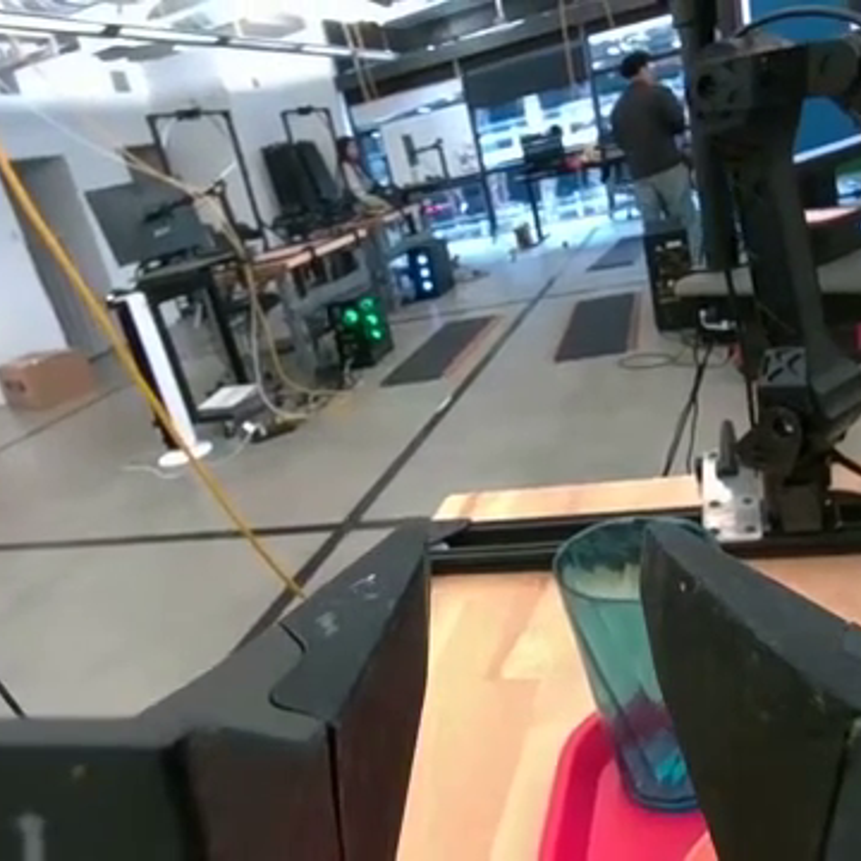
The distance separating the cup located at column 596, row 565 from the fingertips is 14.7 inches.
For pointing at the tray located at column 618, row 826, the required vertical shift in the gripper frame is down.
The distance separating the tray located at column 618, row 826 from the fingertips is 16.2 inches.
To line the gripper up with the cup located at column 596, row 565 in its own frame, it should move 2.7 inches right and 7.1 inches down.
